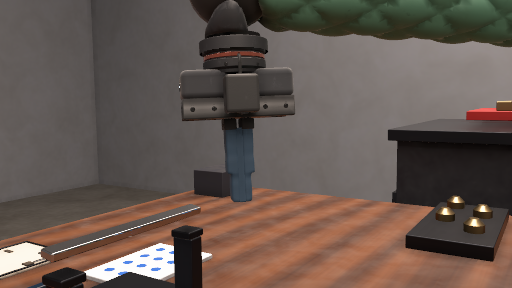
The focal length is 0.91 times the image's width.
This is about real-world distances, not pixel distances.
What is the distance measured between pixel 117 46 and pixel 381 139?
3.516m

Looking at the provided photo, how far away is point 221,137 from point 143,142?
1.197m

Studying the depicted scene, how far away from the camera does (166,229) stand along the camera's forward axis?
0.964 metres

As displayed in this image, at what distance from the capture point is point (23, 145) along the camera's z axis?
17.635 feet

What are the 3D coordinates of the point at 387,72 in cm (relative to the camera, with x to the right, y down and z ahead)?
(114.9, -62.5, 410.5)

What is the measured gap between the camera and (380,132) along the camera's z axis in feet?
13.731

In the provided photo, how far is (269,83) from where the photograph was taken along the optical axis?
46.2 centimetres

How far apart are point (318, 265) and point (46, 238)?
53.1 cm

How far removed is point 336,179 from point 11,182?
360.4 centimetres

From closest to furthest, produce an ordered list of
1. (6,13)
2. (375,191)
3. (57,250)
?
(57,250) → (375,191) → (6,13)

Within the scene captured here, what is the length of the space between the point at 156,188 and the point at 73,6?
98.22 inches

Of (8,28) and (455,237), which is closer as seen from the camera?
(455,237)

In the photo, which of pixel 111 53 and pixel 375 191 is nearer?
pixel 375 191

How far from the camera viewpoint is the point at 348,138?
4351 millimetres

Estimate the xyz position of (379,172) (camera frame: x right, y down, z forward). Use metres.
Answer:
(1.110, 0.256, 4.222)

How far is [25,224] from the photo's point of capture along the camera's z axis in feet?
13.961

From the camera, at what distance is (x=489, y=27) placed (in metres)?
0.480

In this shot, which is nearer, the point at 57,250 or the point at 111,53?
the point at 57,250

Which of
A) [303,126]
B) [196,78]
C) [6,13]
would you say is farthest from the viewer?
[6,13]

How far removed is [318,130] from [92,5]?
353.0 cm

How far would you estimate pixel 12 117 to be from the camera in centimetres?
525.2

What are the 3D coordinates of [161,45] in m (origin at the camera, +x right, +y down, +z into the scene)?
(-1.103, -1.149, 5.482)

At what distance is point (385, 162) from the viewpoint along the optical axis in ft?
13.730
